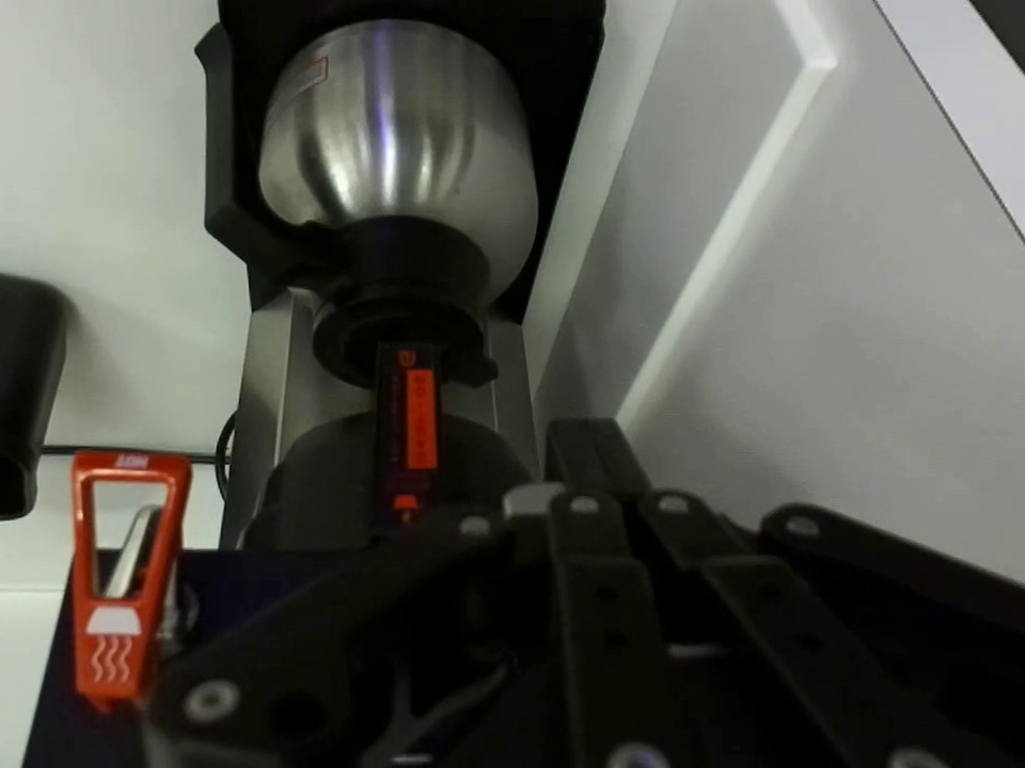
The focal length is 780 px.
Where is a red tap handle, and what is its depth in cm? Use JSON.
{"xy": [116, 620], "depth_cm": 18.5}
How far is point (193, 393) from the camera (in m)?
0.79
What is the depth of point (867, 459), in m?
0.30
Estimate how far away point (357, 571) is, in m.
0.11
